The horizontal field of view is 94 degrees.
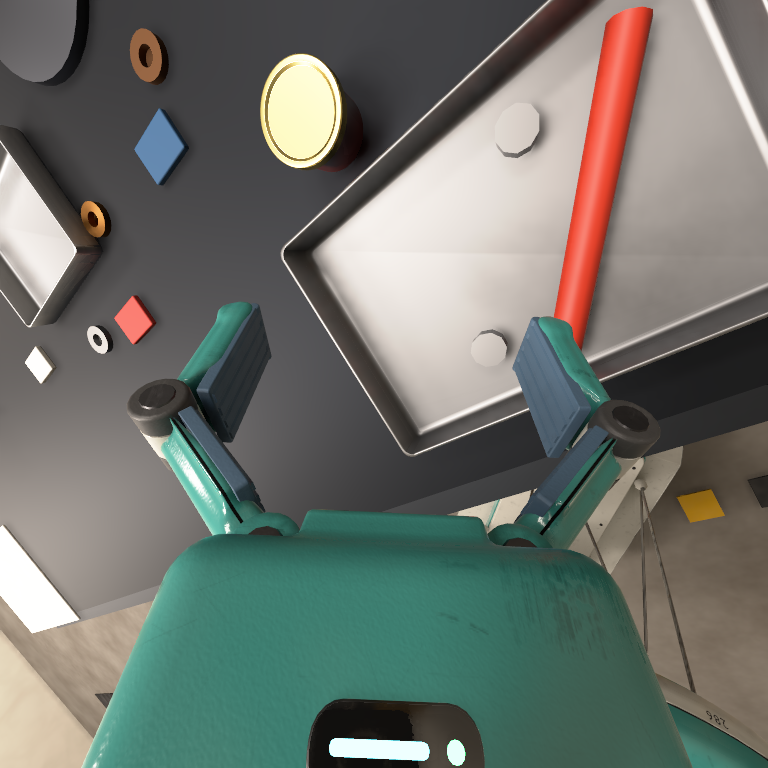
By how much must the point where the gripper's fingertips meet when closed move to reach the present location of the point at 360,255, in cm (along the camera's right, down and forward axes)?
(-2.7, -10.8, 21.5)

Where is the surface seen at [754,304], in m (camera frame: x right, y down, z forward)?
(0.255, -0.055, 0.245)

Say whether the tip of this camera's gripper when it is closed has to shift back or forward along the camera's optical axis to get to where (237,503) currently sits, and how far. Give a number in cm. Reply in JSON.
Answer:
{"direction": "back", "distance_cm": 5.7}

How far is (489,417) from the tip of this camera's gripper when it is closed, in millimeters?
223

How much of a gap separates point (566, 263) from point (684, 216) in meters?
0.08

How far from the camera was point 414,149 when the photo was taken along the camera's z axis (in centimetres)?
29.3

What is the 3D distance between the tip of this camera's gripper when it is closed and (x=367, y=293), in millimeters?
239

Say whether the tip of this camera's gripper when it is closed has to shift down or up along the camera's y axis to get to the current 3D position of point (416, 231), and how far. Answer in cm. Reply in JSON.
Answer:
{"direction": "up", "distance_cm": 12.1}

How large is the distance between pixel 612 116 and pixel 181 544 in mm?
823

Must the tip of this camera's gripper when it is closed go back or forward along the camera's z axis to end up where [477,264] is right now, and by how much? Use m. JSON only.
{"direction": "forward", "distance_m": 0.181}

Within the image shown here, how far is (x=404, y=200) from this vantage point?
0.32 m

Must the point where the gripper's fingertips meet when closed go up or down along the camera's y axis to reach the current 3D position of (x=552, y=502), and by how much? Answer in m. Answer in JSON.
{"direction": "down", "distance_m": 0.044}

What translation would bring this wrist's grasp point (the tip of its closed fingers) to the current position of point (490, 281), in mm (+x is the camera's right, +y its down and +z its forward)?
(91, -73, 182)

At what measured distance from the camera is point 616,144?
0.24 meters

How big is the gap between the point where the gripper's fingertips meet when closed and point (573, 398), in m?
0.07

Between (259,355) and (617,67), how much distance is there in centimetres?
28.8

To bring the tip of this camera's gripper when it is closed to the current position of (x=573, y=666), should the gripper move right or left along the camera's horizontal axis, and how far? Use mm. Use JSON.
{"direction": "right", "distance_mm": 20}

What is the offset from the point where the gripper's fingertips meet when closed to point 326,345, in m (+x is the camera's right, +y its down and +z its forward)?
(-0.069, -0.025, 0.268)

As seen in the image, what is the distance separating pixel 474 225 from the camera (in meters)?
0.31

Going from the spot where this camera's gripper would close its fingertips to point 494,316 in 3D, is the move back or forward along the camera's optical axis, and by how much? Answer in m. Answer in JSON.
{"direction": "forward", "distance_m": 0.191}
